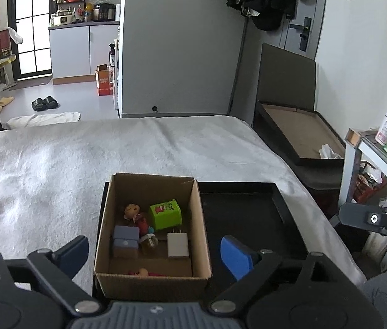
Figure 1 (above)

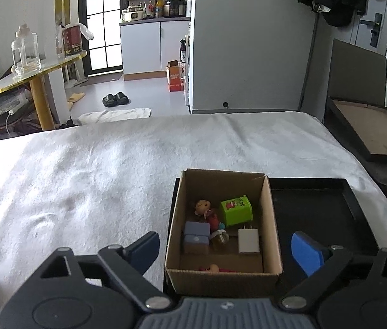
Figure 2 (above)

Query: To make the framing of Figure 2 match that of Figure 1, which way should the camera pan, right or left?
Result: right
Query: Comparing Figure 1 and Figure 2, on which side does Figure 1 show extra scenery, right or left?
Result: right
